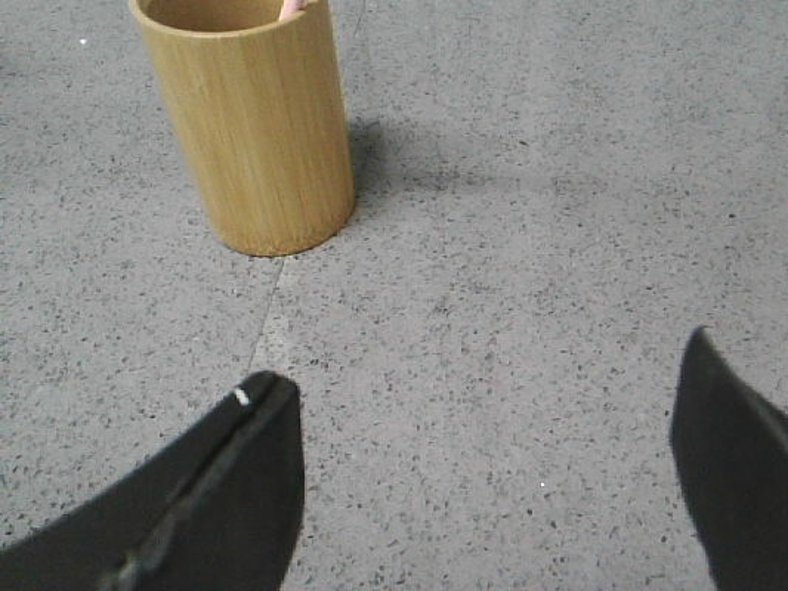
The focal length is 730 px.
- If you pull the cup toward the centre of the photo, on which side of it are you, right or left?
= right
- Which vertical rule-of-thirds line is the cup nearer to: left or right?
= left
